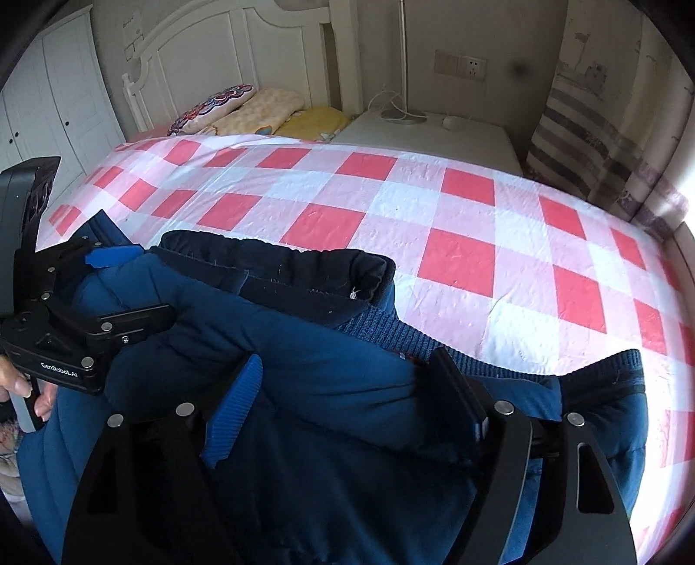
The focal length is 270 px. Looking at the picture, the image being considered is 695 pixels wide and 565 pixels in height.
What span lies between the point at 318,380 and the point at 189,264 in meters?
0.119

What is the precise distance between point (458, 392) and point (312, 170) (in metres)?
0.274

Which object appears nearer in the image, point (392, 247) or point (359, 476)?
point (359, 476)

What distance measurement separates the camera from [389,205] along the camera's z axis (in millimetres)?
232

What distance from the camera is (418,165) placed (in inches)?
10.72

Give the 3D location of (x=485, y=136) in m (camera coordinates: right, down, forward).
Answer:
(0.421, -0.463, 0.648)

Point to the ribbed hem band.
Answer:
(382, 330)

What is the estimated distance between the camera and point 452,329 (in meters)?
0.158

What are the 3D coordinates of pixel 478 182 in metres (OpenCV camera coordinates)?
(0.141, -0.114, 0.250)

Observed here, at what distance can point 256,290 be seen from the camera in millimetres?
137

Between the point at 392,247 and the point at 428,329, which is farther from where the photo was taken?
the point at 392,247

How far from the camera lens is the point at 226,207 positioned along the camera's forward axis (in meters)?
0.259

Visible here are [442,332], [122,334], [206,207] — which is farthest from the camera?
[206,207]

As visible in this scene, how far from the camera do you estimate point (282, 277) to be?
170 millimetres

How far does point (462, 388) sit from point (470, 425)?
0.59 inches

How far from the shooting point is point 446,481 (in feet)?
0.264

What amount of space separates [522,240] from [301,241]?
0.625 feet

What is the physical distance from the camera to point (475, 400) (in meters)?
0.073
